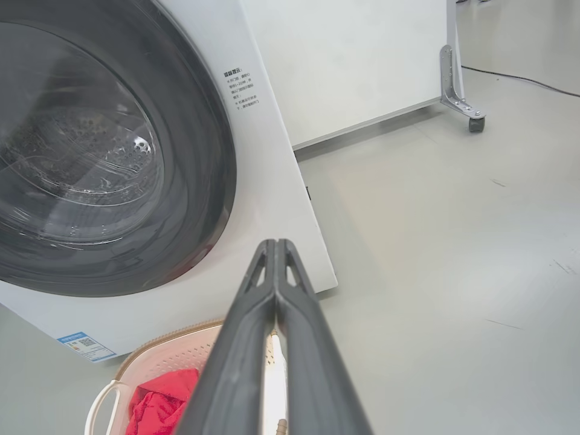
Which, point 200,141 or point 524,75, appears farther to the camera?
point 524,75

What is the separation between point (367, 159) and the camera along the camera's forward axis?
1.027 meters

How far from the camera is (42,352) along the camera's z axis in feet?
2.661

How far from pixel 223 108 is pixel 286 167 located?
0.121 m

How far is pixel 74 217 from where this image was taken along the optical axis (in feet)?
1.533

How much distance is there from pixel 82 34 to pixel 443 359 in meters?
0.641

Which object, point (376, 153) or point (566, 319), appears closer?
point (566, 319)

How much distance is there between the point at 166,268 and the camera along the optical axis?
0.466 metres

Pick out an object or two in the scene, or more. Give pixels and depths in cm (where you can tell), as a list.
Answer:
- castor leg (474, 122): 90.3 cm
- cable (554, 89)

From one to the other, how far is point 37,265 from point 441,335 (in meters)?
0.673

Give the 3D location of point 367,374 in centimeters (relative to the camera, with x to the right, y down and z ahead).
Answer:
(13.0, 26.5, 48.0)

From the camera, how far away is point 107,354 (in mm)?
632

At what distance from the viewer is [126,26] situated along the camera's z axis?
12.41 inches

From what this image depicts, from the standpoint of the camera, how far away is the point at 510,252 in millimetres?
565

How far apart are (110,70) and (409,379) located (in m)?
0.591

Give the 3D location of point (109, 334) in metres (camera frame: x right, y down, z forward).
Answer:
(-0.375, 0.243, 0.594)

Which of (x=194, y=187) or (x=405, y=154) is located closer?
(x=194, y=187)

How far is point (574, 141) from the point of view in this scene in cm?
75.2
